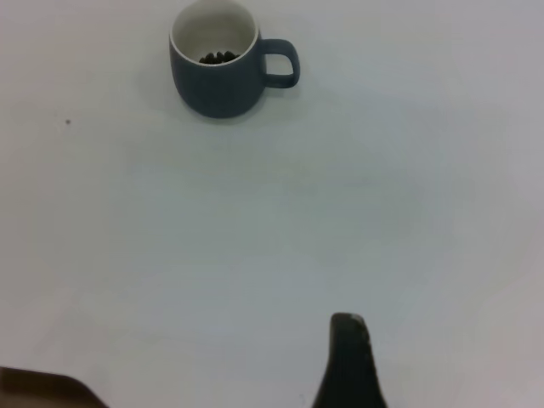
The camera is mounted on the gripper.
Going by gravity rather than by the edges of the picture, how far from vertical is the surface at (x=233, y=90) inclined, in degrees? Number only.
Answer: 2
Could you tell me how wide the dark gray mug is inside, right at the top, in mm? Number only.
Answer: 73
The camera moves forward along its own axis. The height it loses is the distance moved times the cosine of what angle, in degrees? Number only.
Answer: 23
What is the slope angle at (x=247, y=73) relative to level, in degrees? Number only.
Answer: 87
